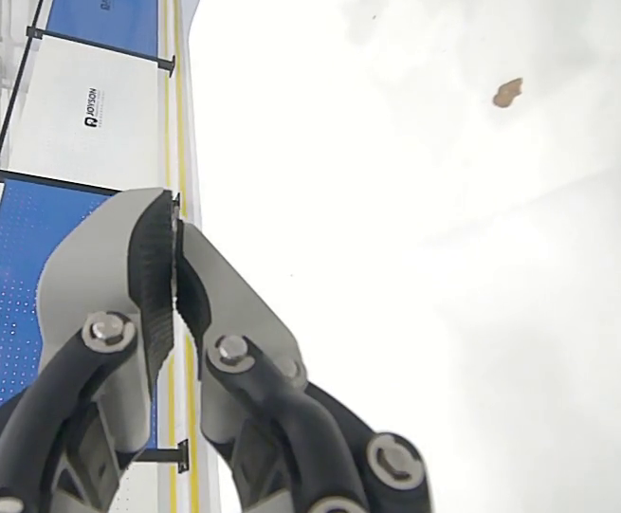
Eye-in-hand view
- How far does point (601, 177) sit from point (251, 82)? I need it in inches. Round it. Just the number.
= 14
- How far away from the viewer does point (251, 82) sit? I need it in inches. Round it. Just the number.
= 18
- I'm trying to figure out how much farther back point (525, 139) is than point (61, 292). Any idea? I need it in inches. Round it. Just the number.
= 5
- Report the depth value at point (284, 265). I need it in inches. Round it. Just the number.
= 14
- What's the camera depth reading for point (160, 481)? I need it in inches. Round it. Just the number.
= 79
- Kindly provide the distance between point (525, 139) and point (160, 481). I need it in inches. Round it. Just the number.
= 88
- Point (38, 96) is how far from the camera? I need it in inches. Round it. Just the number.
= 104
